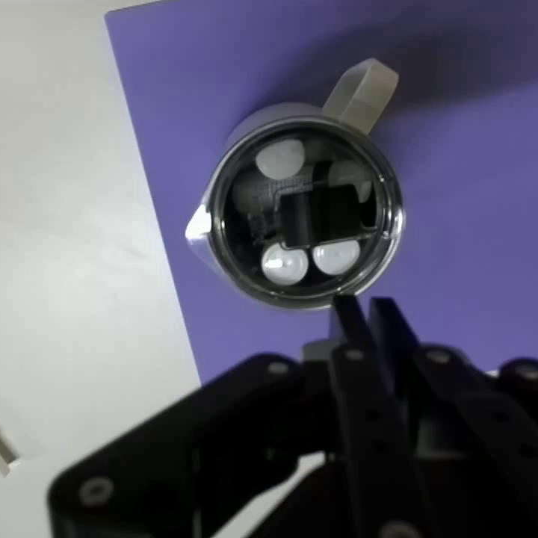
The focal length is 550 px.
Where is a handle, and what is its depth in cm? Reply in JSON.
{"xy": [361, 93], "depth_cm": 22.1}
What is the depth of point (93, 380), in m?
0.368
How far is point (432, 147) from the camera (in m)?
0.316
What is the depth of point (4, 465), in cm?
37.9
